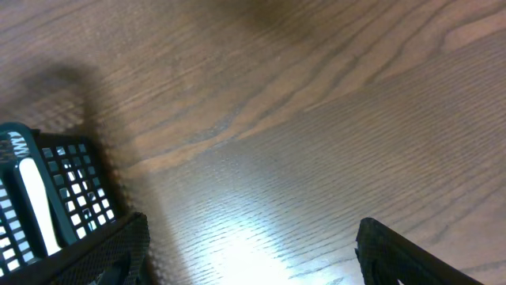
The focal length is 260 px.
### How far must the arm move sideways so the gripper is aligned with the black basket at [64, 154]? Answer in mm. A rough figure will do.
Left 169 millimetres.

### Teleop check — nudging the hand 300 millimetres forward, would it still be short of the black basket? True or false?
False.

